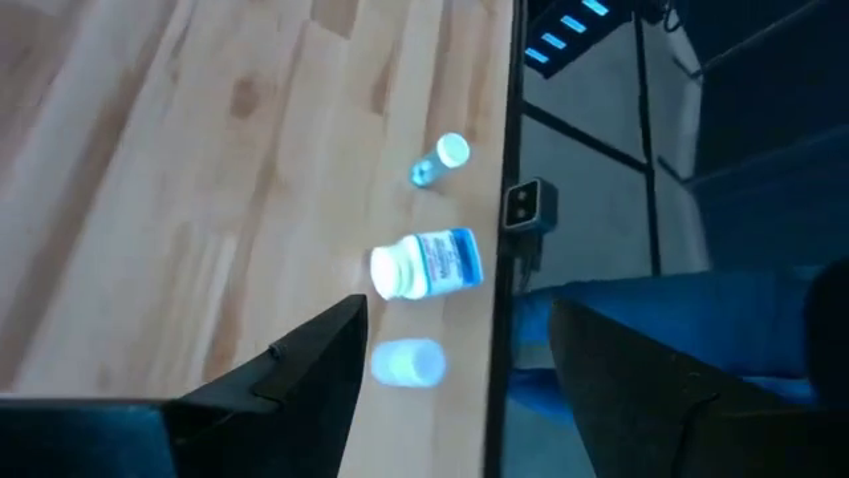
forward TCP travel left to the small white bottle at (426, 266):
8 inches
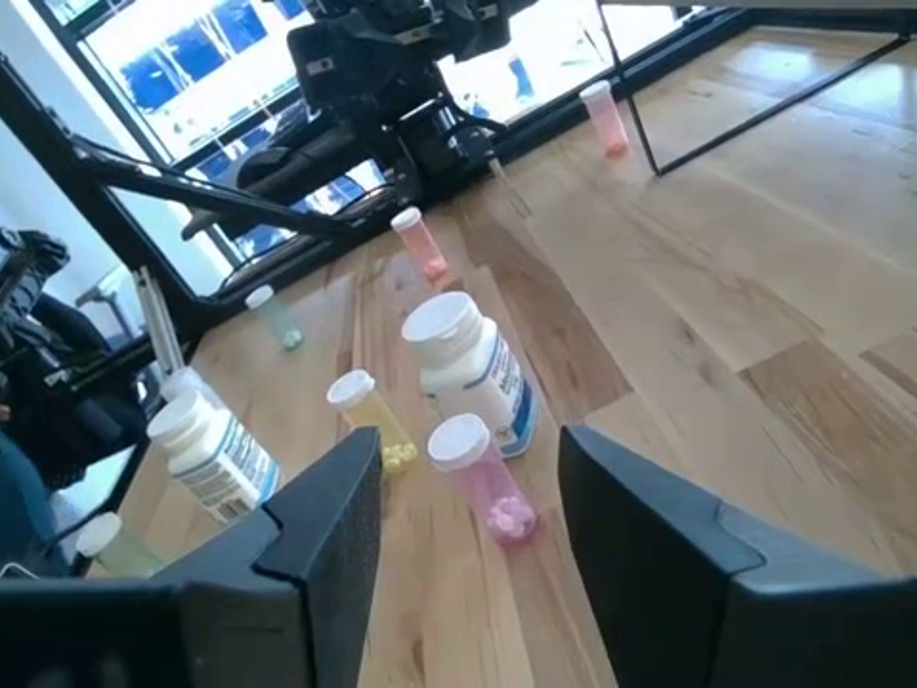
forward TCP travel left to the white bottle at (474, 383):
7 inches
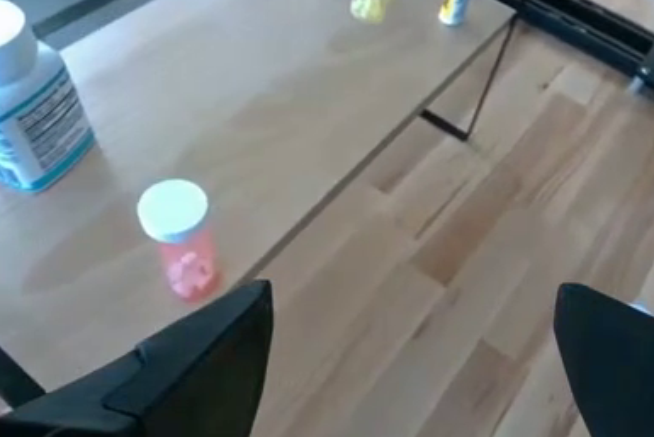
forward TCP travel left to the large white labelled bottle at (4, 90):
6 inches
